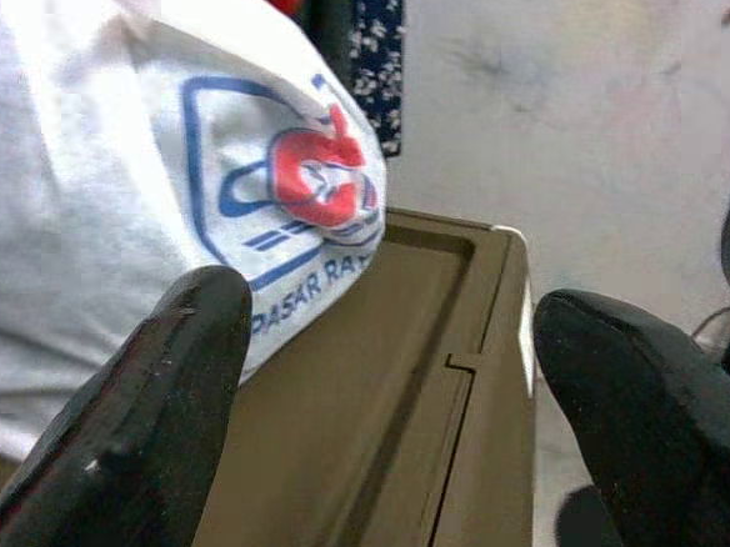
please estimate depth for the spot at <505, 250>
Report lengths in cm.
about 40.2 cm
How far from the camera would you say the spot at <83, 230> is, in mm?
about 198 mm
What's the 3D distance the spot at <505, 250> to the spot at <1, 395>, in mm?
about 331 mm
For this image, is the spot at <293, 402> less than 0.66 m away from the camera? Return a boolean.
true
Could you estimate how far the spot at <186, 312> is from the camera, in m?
about 0.076 m
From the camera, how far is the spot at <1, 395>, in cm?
about 21.9 cm
